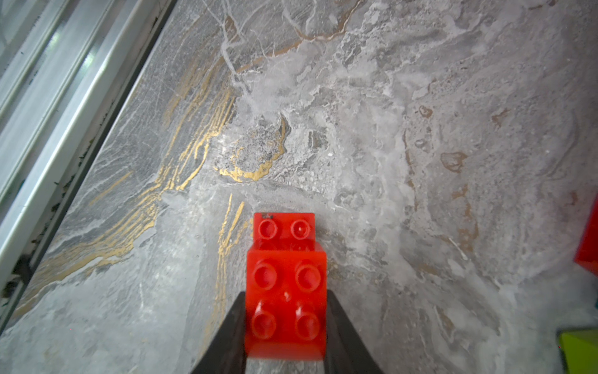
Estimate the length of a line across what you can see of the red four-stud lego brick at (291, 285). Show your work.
Real span ≈ 3.1 cm
Edges: (246, 285), (326, 286)
Apparent span = √((326 - 246)² + (286 - 285)²) = 80 px
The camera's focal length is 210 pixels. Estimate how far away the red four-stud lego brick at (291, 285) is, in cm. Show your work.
Depth = focal length · real span / apparent span = 210 · 3.1 / 80 = 8.1 cm
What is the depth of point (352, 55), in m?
0.138
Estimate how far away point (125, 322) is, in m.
0.116
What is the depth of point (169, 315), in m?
0.116
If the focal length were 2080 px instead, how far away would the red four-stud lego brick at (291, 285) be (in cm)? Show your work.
Depth = focal length · real span / apparent span = 2080 · 3.1 / 80 = 80.6 cm
